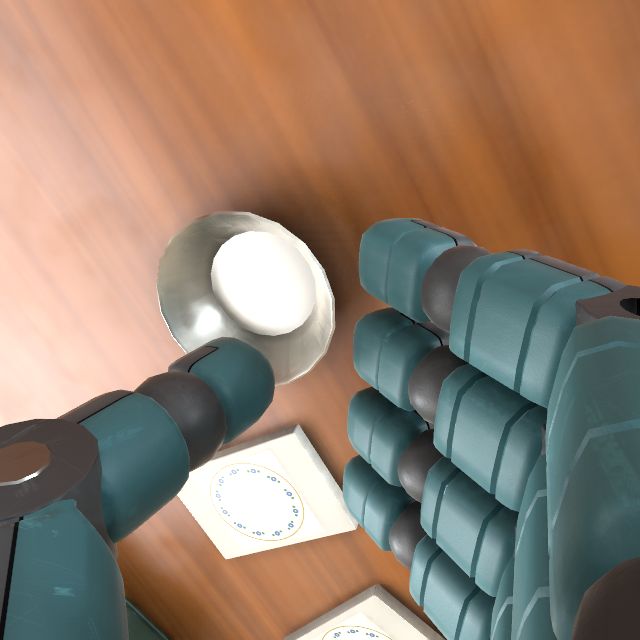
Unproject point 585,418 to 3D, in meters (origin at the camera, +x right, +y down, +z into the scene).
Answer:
(0.034, 0.013, 0.067)

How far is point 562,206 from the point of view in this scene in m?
0.18

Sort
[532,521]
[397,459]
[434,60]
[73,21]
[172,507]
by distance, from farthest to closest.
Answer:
1. [172,507]
2. [73,21]
3. [434,60]
4. [397,459]
5. [532,521]

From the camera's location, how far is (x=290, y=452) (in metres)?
0.26

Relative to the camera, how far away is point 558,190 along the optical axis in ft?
0.60

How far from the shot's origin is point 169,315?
222 mm

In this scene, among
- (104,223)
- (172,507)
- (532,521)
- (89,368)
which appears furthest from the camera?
(172,507)

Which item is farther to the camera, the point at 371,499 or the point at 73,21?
the point at 73,21

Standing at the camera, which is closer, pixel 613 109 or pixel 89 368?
pixel 613 109

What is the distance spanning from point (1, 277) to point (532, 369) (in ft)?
0.86

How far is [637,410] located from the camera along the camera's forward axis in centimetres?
6.3

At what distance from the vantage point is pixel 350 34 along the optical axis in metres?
0.18

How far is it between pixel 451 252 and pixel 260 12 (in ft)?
0.39

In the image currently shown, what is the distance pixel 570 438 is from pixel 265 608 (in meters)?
0.31

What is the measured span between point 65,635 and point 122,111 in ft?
0.63

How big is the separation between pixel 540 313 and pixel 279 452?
0.18 m

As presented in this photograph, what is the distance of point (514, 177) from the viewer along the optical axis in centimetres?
18.6

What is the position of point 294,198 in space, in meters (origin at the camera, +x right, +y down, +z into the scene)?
(-0.010, -0.048, 0.210)

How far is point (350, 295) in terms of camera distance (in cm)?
22.1

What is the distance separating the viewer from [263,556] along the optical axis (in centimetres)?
30.5

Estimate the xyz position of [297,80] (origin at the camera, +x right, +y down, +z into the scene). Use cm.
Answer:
(-0.8, -8.7, 19.1)

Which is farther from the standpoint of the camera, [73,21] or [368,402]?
[73,21]

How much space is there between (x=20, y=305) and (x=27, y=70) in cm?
11.5
